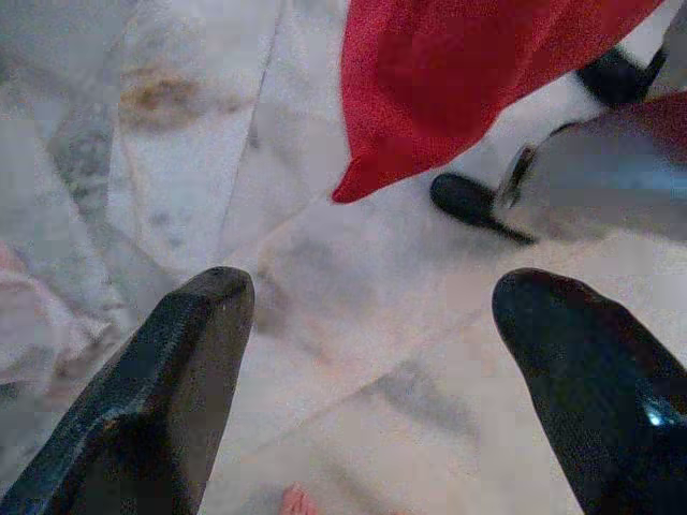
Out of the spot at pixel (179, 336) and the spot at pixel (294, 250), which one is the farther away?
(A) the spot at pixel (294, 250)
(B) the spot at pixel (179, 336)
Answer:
A
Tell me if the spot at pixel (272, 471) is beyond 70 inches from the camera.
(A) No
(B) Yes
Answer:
A
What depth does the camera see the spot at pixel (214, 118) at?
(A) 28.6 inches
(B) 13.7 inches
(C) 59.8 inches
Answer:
A
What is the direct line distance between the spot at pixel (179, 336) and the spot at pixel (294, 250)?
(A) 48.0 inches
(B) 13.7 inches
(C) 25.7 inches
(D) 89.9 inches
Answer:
C
